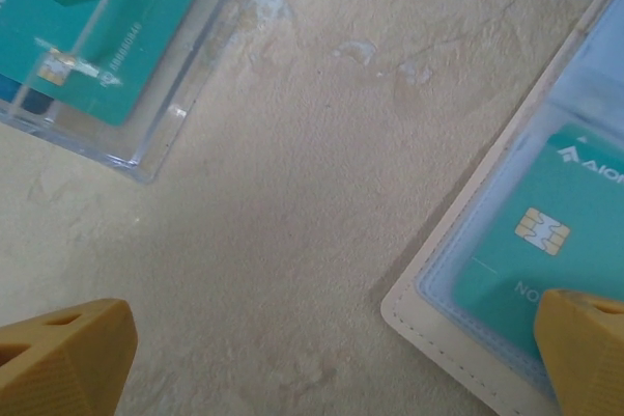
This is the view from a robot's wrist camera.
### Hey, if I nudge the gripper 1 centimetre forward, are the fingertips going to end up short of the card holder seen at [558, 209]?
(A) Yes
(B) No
(A) Yes

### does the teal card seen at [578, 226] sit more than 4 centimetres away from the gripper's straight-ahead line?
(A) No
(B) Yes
(B) Yes

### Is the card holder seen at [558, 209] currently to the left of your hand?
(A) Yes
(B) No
(B) No

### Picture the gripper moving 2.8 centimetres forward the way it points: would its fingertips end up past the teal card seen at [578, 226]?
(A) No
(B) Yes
(B) Yes

